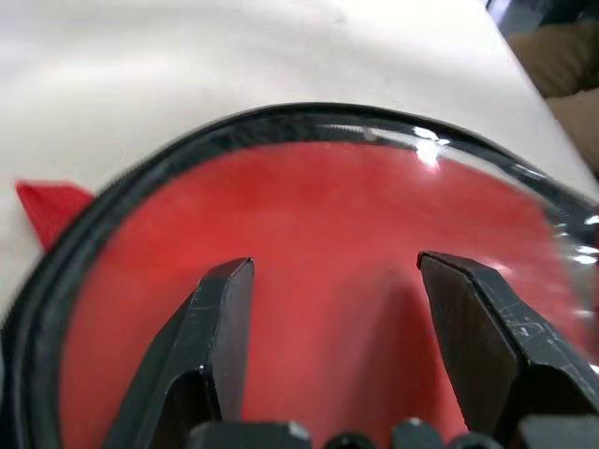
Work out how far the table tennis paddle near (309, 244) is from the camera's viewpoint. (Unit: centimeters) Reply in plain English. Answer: The distance from the camera to the table tennis paddle near (309, 244) is 12.3 centimeters.
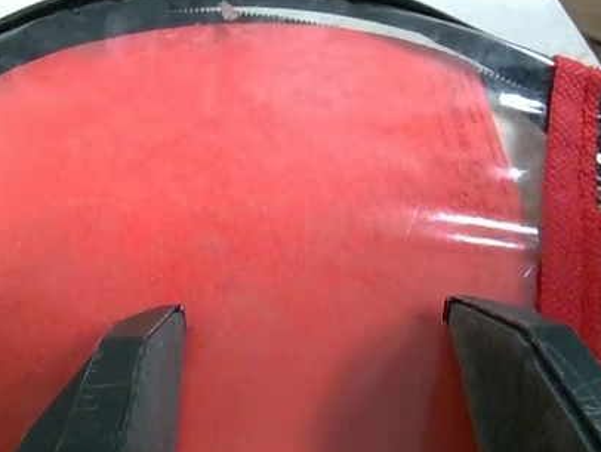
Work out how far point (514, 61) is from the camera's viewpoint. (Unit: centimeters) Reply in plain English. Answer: The distance from the camera to point (514, 61) is 15.4 centimeters.
